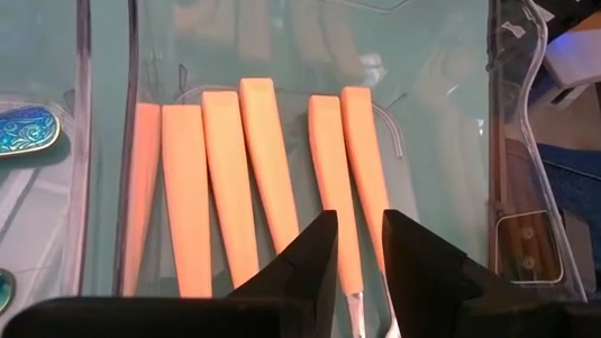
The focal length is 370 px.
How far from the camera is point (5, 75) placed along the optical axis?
175 mm

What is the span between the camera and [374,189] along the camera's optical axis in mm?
208

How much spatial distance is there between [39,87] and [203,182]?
90mm

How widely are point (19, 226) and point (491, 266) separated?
0.26 m

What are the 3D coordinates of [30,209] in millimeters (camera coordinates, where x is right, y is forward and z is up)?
(-114, 161, -17)

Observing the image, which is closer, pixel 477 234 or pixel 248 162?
pixel 248 162

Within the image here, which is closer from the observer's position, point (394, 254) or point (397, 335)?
point (394, 254)

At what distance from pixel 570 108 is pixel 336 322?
2128 millimetres

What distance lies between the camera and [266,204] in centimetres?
18.5

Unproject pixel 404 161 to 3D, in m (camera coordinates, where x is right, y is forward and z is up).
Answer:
(0.070, 0.239, 0.005)

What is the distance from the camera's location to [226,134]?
7.25 inches

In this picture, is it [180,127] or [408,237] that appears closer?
[408,237]

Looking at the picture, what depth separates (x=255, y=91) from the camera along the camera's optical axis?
19.4 centimetres

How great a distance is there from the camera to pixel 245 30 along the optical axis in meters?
0.23

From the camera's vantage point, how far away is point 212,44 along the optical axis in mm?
218

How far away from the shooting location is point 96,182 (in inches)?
6.79

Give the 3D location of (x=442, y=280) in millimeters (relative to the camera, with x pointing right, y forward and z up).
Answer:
(25, 63, -20)

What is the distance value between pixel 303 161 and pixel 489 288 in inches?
6.31

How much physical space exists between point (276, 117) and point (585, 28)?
71.1cm

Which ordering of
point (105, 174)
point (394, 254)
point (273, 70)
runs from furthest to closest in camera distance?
1. point (273, 70)
2. point (105, 174)
3. point (394, 254)

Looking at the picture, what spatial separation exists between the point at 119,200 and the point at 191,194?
3.3 cm

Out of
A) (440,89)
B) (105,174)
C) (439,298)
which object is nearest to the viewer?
(439,298)

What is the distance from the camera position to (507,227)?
0.754ft
